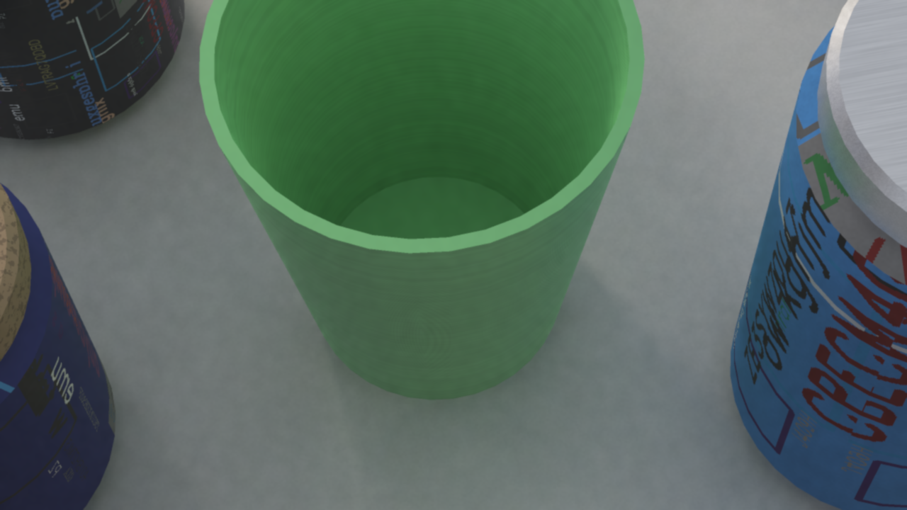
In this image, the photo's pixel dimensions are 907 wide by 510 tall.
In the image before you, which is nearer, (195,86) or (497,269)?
(497,269)

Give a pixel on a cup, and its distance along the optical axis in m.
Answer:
[425,166], 0.495 m

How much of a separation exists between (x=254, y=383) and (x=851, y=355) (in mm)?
158

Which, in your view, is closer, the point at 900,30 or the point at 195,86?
the point at 900,30

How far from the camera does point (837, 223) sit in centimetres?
35.8

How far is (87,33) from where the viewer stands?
47.1 cm

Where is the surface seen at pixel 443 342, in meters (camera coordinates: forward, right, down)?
(0.430, -0.002, 0.019)

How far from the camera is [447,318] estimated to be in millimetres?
413

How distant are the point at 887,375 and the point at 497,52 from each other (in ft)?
0.40

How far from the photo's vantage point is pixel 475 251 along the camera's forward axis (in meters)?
0.38

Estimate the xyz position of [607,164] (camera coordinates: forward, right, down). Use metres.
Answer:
(0.381, 0.030, -0.018)

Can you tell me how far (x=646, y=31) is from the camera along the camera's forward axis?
52.2 centimetres

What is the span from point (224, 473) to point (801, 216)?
16.6cm

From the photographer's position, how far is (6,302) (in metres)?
0.38

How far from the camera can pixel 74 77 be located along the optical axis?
1.585 feet

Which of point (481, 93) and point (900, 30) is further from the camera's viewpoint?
point (481, 93)

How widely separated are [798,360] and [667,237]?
91 mm

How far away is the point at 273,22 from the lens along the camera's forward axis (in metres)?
0.42
